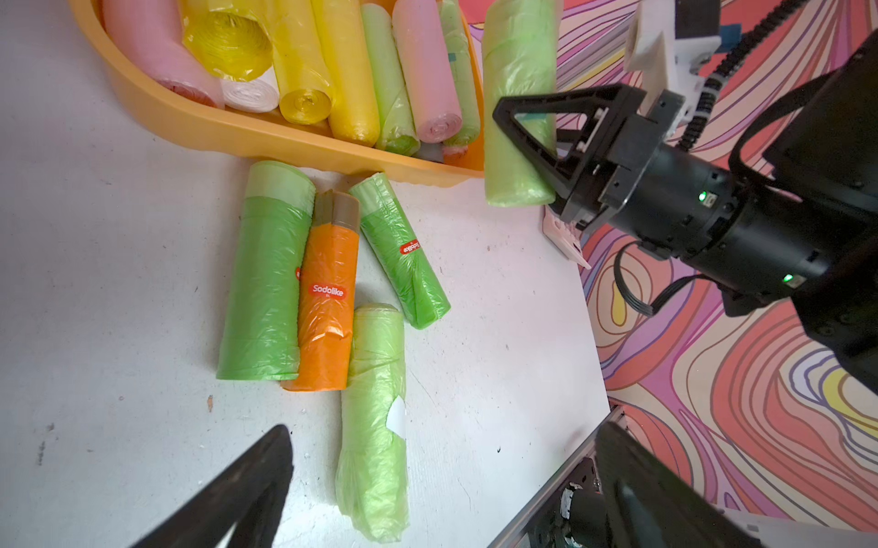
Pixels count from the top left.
distance camera to the storage box at column 227, row 128: 18.2 centimeters.
the storage box at column 227, row 128 L-R distance from jaws: 12.6 centimeters left.
